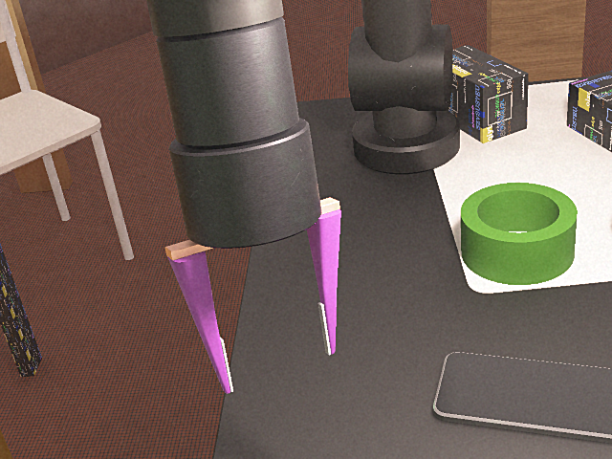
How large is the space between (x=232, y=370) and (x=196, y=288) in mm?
246

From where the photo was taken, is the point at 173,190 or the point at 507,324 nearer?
the point at 507,324

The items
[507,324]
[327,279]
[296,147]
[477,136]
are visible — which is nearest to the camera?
[296,147]

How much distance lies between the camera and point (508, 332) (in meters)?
0.742

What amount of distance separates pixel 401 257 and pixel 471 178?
17.1 cm

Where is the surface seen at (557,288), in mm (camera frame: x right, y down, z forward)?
(231, 54, 786)

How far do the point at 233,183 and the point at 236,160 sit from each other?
0.52 inches

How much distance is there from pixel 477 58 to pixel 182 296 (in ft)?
4.966

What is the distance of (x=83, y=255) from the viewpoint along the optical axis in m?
2.659

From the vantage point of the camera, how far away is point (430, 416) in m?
0.669

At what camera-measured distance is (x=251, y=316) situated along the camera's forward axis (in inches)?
31.57

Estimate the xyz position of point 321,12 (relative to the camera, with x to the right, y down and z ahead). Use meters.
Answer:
(0.080, -1.098, 4.351)

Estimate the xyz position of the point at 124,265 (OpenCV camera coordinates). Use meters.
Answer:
(-0.546, 0.108, 2.587)

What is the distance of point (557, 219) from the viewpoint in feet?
2.604

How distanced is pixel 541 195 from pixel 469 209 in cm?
7.4

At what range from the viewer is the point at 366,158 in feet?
3.299

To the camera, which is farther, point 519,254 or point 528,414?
point 519,254

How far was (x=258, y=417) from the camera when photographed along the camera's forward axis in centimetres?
69.0

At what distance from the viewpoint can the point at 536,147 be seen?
1.013 m

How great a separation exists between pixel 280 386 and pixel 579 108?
0.531 meters

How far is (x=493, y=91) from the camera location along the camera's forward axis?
1006mm

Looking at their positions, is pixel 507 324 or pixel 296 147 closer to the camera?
pixel 296 147

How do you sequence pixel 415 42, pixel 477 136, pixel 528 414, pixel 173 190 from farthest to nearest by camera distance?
1. pixel 173 190
2. pixel 477 136
3. pixel 415 42
4. pixel 528 414
